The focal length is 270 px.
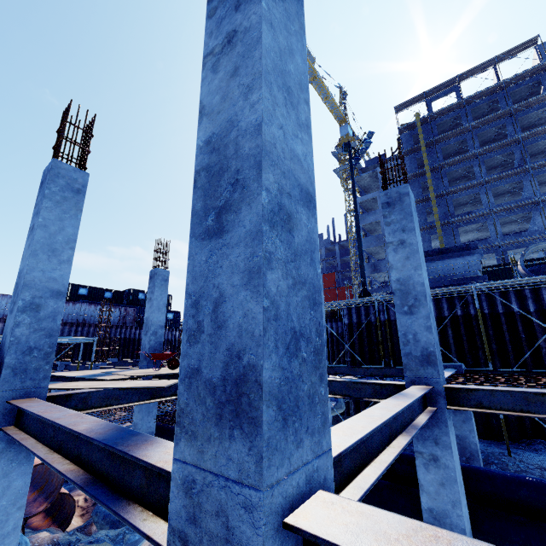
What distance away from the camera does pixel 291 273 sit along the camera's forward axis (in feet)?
4.95

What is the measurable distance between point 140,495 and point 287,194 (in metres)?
2.32

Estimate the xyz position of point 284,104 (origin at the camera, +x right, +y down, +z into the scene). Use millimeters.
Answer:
(76, -1116, 1809)

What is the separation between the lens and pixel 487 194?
31.6 m

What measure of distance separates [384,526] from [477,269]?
712 inches

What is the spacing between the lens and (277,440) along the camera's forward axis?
1.18 m

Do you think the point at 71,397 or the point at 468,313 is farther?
the point at 468,313

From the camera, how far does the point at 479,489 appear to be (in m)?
5.98

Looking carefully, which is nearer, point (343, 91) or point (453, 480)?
point (453, 480)

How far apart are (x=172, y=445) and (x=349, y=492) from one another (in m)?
1.36

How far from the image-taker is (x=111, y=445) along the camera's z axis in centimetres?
205

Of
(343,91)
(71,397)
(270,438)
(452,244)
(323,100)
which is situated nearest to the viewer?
(270,438)

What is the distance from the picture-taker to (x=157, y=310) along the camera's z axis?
11461 mm

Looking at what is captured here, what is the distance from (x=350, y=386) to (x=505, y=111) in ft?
141

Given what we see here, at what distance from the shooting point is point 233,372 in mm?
1284

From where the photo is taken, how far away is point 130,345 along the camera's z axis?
2920 cm

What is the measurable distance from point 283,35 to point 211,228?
1582 millimetres

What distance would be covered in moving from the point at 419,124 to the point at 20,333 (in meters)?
46.3

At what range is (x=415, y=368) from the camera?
5156 millimetres

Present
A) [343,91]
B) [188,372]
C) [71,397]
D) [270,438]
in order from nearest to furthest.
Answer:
[270,438], [188,372], [71,397], [343,91]

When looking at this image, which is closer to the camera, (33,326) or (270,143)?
(270,143)

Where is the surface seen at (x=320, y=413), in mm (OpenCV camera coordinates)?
(259, 768, 1494)

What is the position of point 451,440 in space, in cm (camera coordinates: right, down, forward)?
(307, 288, 469)
